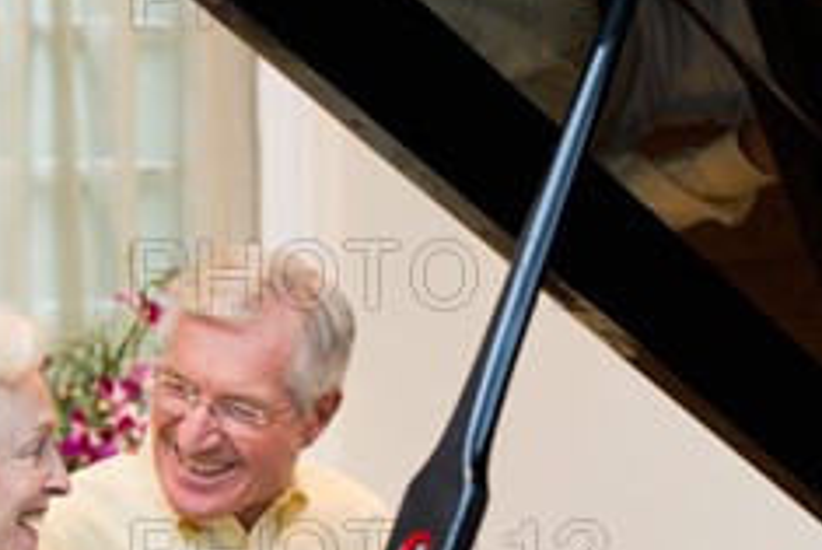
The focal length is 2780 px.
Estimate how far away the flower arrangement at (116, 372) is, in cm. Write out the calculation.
Edges: (169, 273), (74, 472)
Actual size ~ 32.5 cm
Size in pixels = sqrt((169 - 74)**2 + (472 - 273)**2) = 221 px
Distance = focal length * actual size / size in pixels = 2780 * 32.5 / 221 = 408.8 cm
